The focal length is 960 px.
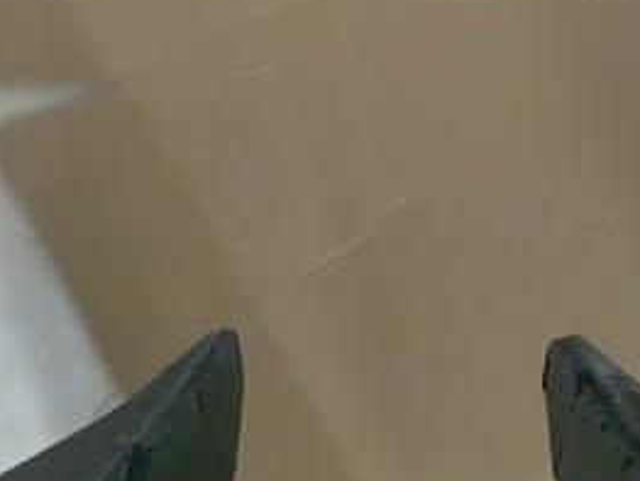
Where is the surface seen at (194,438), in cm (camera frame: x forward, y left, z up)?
(11.7, 1.5, -2.4)

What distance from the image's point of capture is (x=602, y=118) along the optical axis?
28.5 centimetres

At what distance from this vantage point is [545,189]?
0.279 m

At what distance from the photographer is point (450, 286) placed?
0.894 feet

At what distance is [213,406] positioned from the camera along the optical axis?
0.129 metres

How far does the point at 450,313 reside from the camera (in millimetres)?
271

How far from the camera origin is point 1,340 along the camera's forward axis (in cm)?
30.7

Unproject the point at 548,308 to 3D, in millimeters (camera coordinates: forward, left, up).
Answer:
(274, -67, -20)

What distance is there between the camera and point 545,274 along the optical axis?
275 millimetres

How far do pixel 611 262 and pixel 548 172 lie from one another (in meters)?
0.033

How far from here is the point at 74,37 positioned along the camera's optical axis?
0.317 metres

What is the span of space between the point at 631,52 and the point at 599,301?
79 mm

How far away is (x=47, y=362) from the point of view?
30.9cm

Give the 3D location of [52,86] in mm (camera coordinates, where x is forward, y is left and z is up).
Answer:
(315, 85, 50)

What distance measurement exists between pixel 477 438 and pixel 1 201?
0.543 ft
